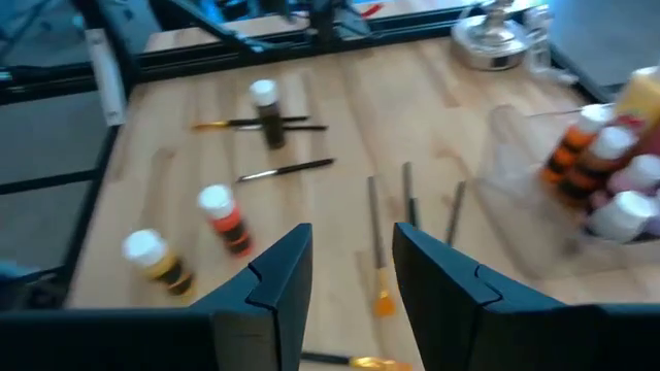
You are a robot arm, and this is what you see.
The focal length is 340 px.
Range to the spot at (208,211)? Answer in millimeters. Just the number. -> 311
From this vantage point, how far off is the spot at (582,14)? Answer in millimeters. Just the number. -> 2286
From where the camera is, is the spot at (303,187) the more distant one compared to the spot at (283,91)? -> No
